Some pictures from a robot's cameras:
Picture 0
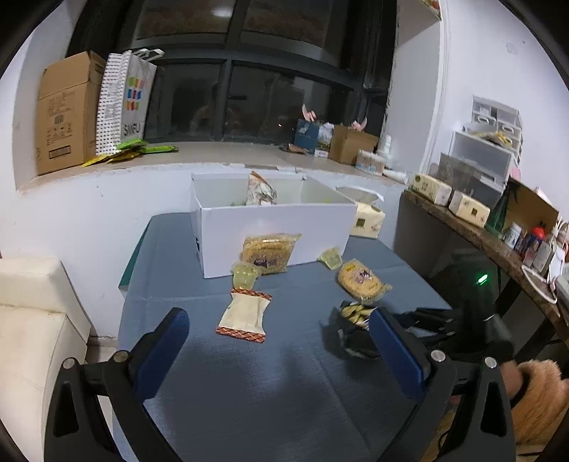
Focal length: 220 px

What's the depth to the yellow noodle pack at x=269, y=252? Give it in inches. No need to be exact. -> 13 inches.
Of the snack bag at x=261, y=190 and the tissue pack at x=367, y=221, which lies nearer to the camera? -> The snack bag.
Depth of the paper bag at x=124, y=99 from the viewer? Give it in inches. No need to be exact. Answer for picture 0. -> 19 inches.
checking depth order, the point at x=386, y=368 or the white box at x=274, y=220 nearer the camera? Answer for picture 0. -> The point at x=386, y=368.
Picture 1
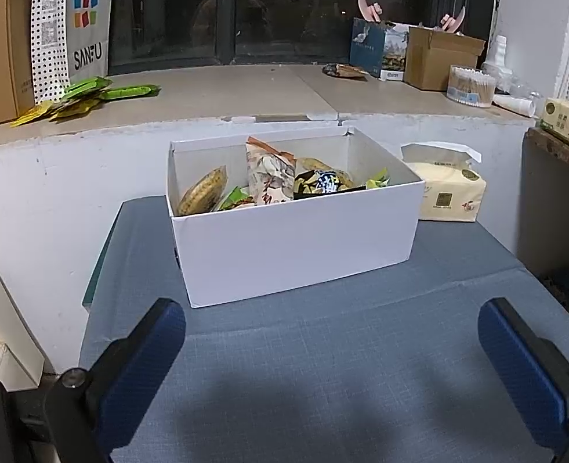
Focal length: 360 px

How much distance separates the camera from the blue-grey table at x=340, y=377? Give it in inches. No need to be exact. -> 13 inches.
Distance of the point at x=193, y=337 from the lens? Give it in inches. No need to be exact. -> 14 inches.
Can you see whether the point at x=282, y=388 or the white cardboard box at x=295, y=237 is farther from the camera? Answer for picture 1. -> The white cardboard box at x=295, y=237.
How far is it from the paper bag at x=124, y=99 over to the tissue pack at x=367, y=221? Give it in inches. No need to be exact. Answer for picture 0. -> 35 inches.
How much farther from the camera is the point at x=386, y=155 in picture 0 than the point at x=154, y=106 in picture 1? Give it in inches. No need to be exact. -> 9 inches.
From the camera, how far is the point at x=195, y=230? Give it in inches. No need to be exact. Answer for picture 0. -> 15 inches.
